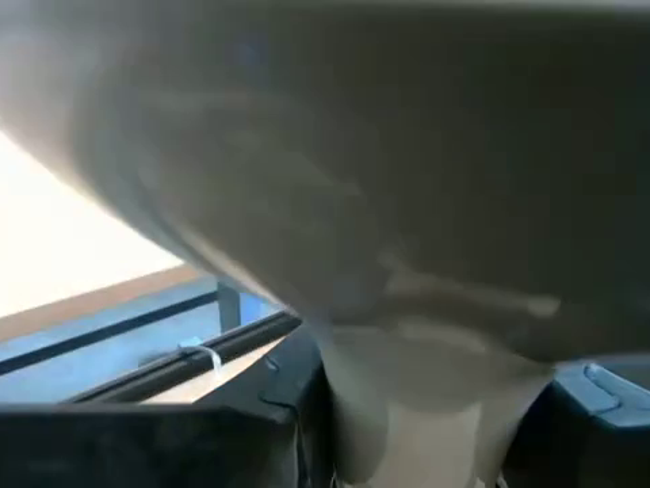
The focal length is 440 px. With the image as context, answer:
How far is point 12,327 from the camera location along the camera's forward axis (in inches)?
16.00

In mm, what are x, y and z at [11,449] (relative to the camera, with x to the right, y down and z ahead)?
(-27, 18, 39)

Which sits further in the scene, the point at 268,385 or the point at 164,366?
the point at 164,366

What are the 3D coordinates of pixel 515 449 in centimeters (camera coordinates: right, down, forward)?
(3.4, 3.6, 7.4)

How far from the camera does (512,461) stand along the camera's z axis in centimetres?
7.6

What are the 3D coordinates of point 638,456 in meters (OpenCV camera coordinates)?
(0.035, 0.023, 0.045)

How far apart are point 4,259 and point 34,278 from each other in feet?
0.197

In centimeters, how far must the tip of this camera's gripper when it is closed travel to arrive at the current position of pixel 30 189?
72.5

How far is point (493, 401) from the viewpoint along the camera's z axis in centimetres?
6.4

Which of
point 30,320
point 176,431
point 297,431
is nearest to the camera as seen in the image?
point 176,431

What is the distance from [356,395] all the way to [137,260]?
47.0cm

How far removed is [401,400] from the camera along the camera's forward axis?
0.214ft

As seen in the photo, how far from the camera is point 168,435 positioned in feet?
0.122

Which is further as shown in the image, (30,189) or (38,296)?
(30,189)

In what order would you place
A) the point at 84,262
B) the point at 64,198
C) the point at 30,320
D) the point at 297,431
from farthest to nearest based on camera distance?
1. the point at 64,198
2. the point at 84,262
3. the point at 30,320
4. the point at 297,431

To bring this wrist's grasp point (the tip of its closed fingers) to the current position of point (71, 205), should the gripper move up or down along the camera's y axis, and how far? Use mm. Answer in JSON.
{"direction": "up", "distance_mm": 73}

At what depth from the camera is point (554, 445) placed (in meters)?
0.063

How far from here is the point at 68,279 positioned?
1.489 feet

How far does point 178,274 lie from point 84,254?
111mm

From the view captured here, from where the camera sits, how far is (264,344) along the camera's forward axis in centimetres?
47.1

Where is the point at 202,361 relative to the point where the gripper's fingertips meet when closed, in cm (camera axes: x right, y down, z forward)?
(-13.6, 9.3, 32.4)

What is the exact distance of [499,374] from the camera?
61mm

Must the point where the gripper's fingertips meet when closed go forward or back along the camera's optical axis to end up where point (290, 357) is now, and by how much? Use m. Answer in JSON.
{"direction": "back", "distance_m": 0.033}

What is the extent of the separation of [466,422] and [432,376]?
0.42 inches

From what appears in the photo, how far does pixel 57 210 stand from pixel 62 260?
6.01 inches

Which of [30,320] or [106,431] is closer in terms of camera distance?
[106,431]
